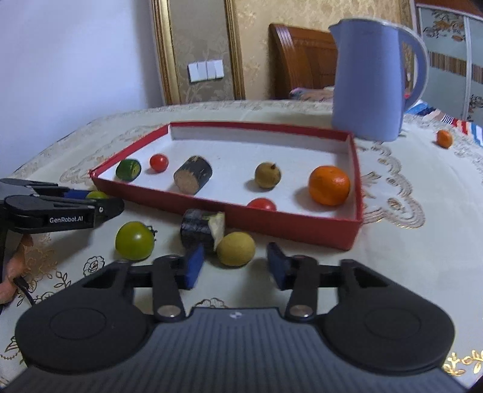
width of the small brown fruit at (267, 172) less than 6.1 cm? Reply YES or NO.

YES

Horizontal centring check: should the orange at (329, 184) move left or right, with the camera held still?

Left

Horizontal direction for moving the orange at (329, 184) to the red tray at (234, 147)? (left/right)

Left

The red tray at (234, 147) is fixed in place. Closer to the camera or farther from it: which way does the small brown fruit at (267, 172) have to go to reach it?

Farther

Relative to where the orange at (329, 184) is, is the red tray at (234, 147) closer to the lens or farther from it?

Farther

